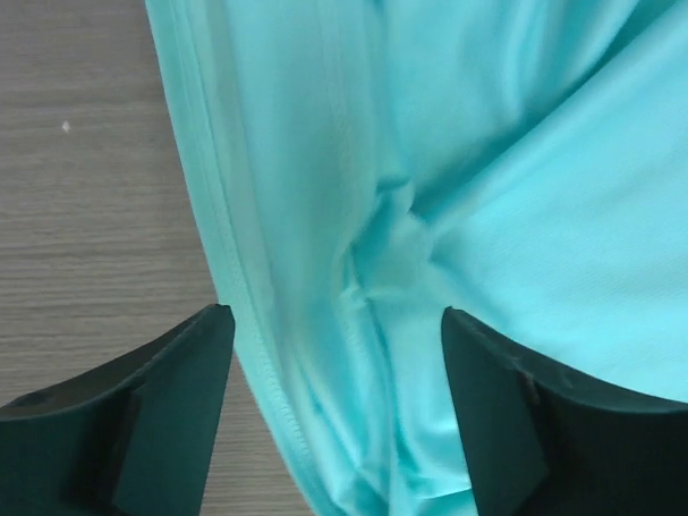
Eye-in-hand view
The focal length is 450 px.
Input: Give me the range from the camera to the mint-green t-shirt at (470, 217). In inches, please. A rough figure will do. (Use None if it's out of view.)
Output: The camera is separated from the mint-green t-shirt at (470, 217) by 7 inches.
